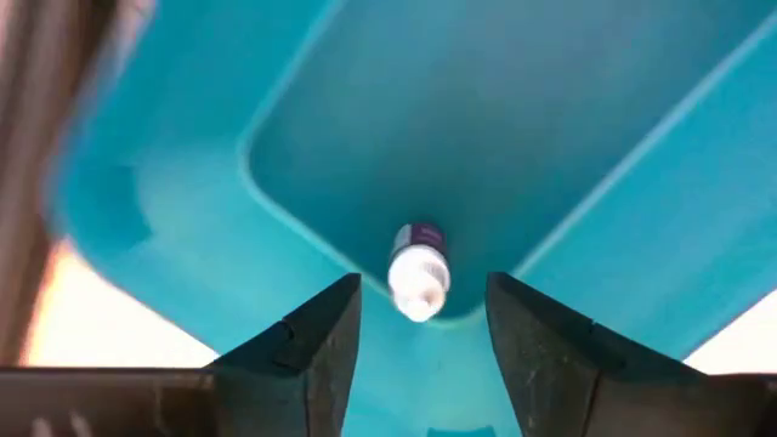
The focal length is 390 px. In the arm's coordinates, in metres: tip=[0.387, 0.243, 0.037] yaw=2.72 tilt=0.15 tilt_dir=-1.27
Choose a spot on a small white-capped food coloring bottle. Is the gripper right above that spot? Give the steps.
Small white-capped food coloring bottle: at (419, 273)
Where the gripper would land: (428, 286)
Gap right in the picture ≈ -0.003 m
Gap up in the picture ≈ 0.003 m
Picture right, in the arm's axes = (cos(yaw), sin(yaw)) = (cos(2.72), sin(2.72)) = (-0.912, 0.409)
Picture up, in the arm's axes = (-sin(yaw), cos(yaw)) = (-0.409, -0.912)
Move = gap right × picture right + gap up × picture up = -0.003 × (-0.912, 0.409) + 0.003 × (-0.409, -0.912) = (0.002, -0.004) m
Target = tip + move = (0.387, 0.243) + (0.002, -0.004) = (0.389, 0.239) m
Distance to move = √(0.002² + (-0.004)²) = 0.004 m
Lined up (within 0.02 m)? 0.004 < 0.02, so yes
